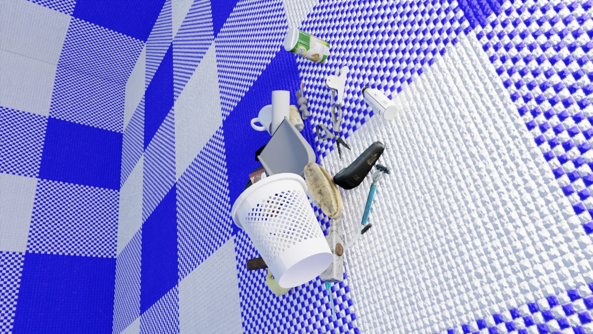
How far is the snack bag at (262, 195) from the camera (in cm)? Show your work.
Edge pixels: (273, 174), (272, 225)
Physical size across the view ~ 14.9 cm
Size in the image = sqrt((273 - 272)**2 + (225 - 174)**2) = 51 px
Focal length ~ 430 px
Depth = focal length * physical size / size in the image = 430 * 14.9 / 51 = 125.6 cm
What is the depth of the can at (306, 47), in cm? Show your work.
Edge pixels: (284, 36), (328, 55)
Physical size across the view ~ 13.6 cm
Size in the image = sqrt((328 - 284)**2 + (55 - 36)**2) = 48 px
Depth = focal length * physical size / size in the image = 430 * 13.6 / 48 = 121.8 cm
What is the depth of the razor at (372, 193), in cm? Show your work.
Edge pixels: (381, 164), (365, 225)
Physical size across the view ~ 14.4 cm
Size in the image = sqrt((381 - 365)**2 + (225 - 164)**2) = 63 px
Depth = focal length * physical size / size in the image = 430 * 14.4 / 63 = 98.3 cm
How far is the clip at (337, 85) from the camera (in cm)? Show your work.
Edge pixels: (344, 66), (337, 104)
Physical size across the view ~ 10.3 cm
Size in the image = sqrt((344 - 337)**2 + (104 - 66)**2) = 39 px
Depth = focal length * physical size / size in the image = 430 * 10.3 / 39 = 113.6 cm
